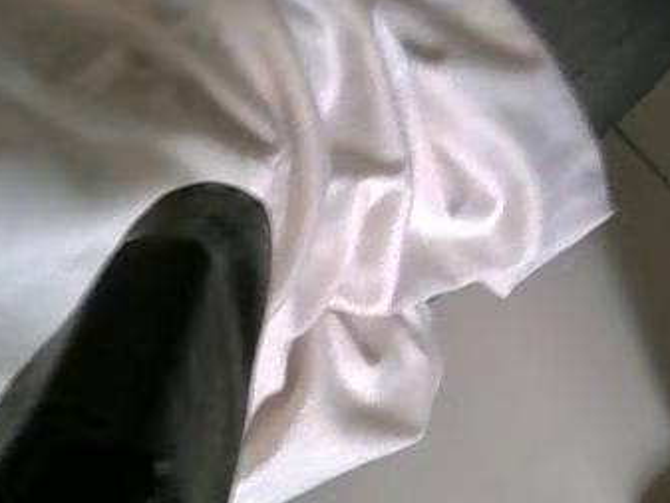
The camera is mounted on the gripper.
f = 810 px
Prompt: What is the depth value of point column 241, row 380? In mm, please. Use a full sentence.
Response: The z-distance from the camera to point column 241, row 380 is 82 mm.

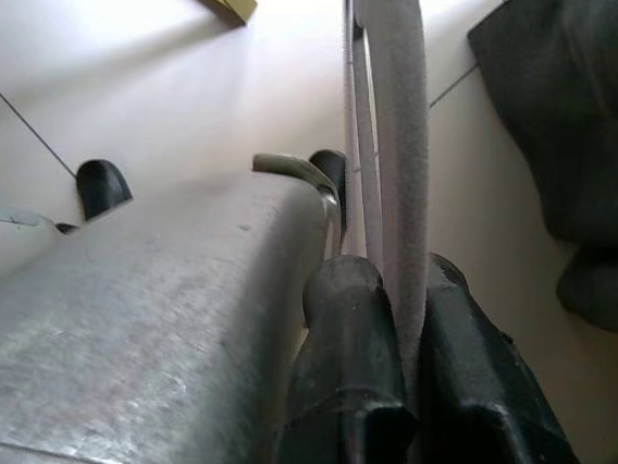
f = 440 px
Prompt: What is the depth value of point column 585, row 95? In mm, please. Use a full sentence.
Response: The z-distance from the camera to point column 585, row 95 is 449 mm.

